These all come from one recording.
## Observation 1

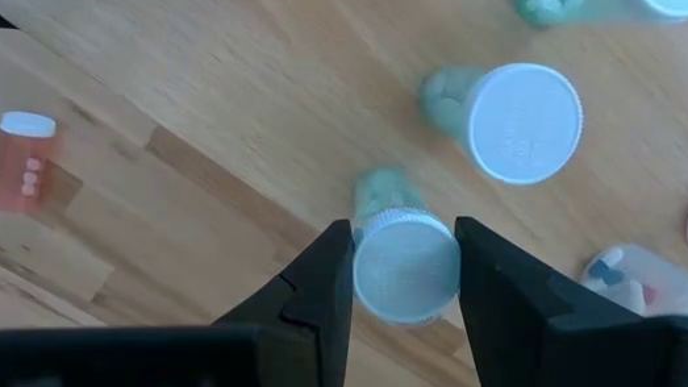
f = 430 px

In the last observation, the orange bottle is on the left.
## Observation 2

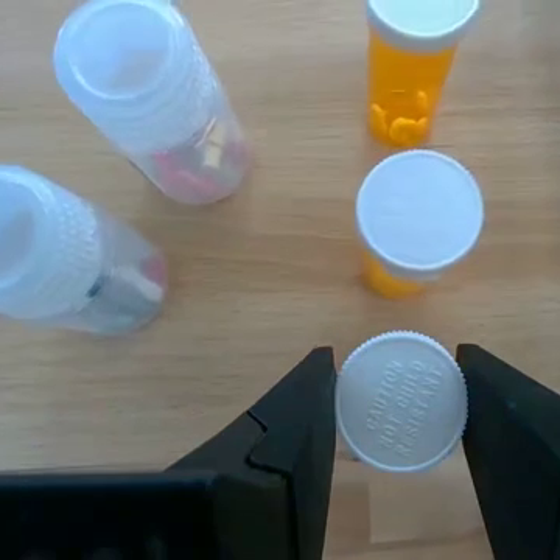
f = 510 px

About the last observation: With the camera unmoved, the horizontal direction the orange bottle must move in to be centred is left.
